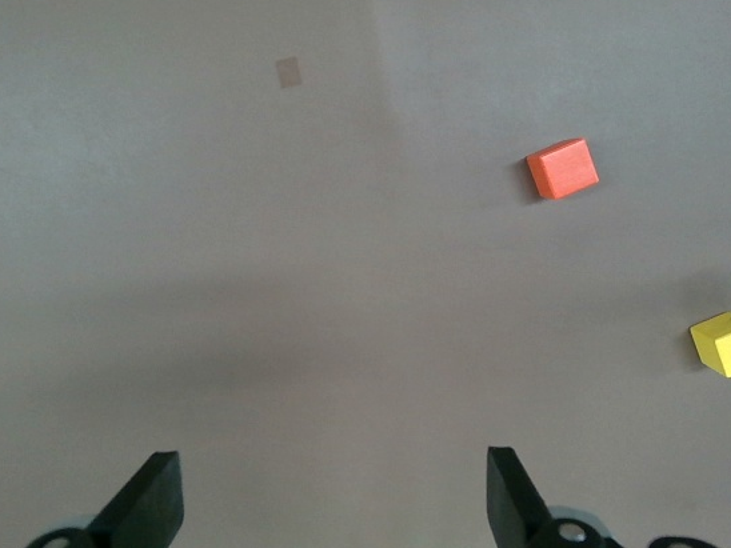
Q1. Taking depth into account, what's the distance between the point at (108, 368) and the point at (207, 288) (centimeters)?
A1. 15.9 cm

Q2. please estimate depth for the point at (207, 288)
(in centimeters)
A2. 59.9 cm

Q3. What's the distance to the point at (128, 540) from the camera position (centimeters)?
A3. 12.0 cm

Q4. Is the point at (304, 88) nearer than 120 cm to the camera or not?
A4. yes

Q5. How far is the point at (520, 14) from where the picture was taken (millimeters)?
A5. 535 mm

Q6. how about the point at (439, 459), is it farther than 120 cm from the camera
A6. no

